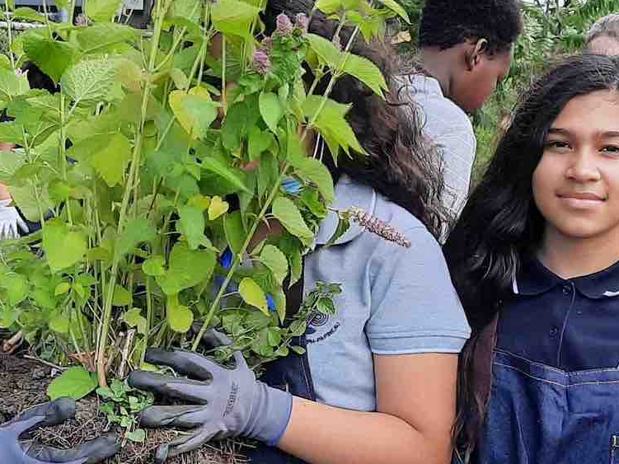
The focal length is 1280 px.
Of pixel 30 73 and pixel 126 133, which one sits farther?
pixel 30 73

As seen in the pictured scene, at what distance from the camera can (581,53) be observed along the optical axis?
6.89ft

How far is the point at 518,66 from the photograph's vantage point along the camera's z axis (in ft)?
26.1

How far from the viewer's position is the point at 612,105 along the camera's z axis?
1950mm

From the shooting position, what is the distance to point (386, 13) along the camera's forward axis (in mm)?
1716

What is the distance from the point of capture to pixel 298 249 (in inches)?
65.9

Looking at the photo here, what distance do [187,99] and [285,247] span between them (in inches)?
12.5

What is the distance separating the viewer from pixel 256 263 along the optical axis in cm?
166

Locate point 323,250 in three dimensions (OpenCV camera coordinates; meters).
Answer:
(0.02, 0.03, 1.74)

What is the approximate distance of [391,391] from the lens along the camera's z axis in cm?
171

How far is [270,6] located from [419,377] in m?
0.56

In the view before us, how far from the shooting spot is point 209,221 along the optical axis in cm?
166

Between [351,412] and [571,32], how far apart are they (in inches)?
262

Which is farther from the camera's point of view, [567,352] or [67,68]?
[567,352]

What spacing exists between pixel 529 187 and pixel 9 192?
81 centimetres

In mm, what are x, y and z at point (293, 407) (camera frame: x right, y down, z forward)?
(-20, 228, 1661)

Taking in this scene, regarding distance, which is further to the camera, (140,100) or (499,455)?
(499,455)

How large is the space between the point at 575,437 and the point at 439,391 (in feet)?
0.88

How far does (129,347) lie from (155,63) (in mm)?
366

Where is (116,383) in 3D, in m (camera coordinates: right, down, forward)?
(-0.24, 0.19, 1.61)

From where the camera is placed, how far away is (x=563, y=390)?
1.86 meters
